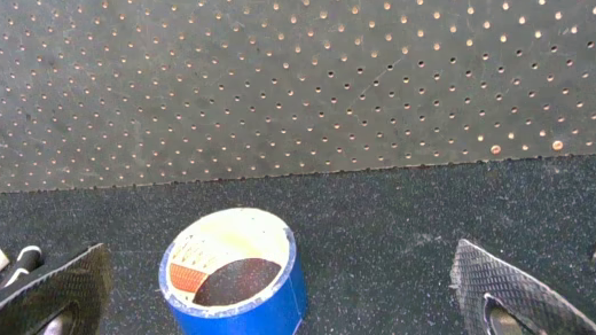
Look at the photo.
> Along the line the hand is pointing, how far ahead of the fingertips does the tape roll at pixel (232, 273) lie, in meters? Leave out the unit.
0.129
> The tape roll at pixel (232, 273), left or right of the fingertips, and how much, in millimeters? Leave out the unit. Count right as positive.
-40
